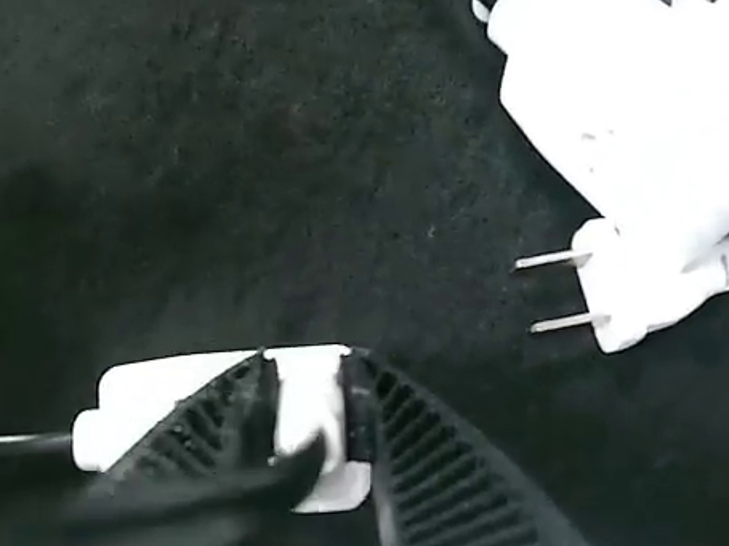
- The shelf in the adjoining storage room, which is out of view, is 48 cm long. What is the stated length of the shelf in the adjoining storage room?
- The stated length of the shelf is 48 cm.
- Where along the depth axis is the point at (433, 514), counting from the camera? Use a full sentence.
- As far as I can tell, the point at (433, 514) is 9.4 centimeters from the camera.
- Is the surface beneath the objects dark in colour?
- Yes, it is dark.
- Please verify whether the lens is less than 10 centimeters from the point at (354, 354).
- No.
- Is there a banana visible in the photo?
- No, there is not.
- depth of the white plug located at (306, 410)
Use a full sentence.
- Relative to the camera, the white plug located at (306, 410) sits at a depth of 12.2 centimeters.
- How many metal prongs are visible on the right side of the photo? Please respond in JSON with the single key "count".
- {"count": 2}
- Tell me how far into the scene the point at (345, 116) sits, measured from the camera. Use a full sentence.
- The point at (345, 116) lies at roughly 15.7 centimeters from the camera.
